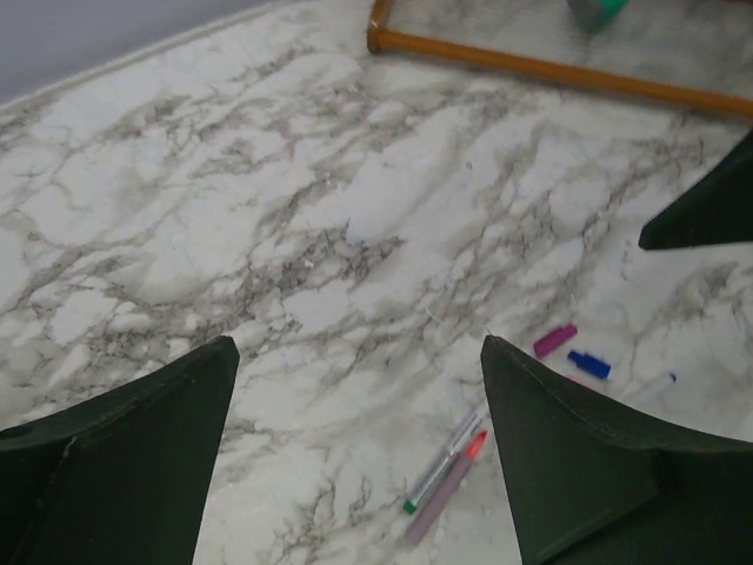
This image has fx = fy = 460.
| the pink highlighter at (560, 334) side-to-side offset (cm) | 16 right |
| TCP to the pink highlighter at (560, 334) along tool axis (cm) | 14 |
